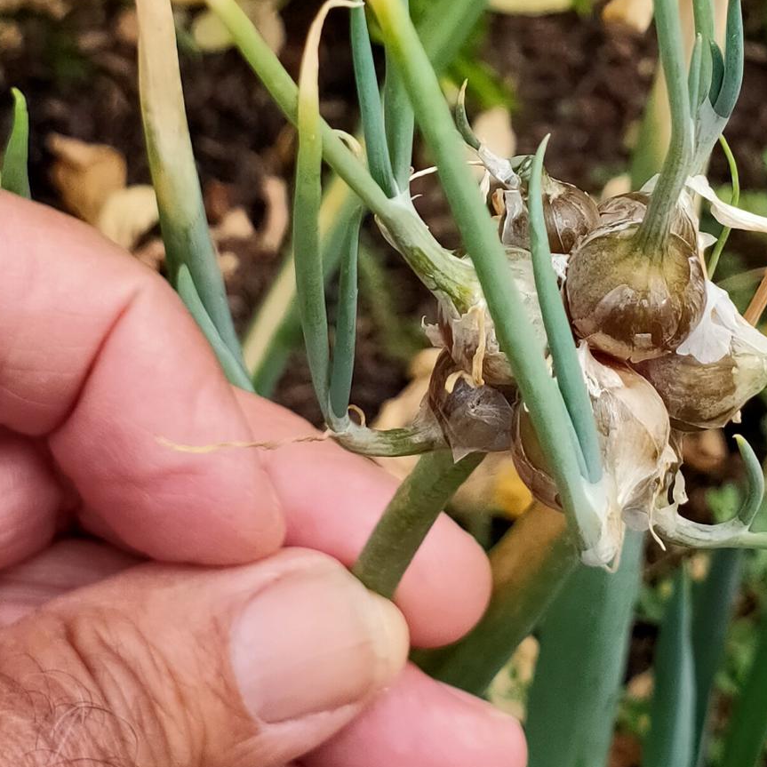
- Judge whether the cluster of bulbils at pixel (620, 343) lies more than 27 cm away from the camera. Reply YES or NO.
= NO
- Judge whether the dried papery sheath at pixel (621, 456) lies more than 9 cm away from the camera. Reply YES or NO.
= YES
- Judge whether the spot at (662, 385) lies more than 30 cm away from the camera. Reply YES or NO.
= NO
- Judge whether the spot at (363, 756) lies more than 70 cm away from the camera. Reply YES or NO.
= NO
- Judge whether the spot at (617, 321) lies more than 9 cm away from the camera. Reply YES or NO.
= YES
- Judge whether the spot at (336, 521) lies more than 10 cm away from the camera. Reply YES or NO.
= YES
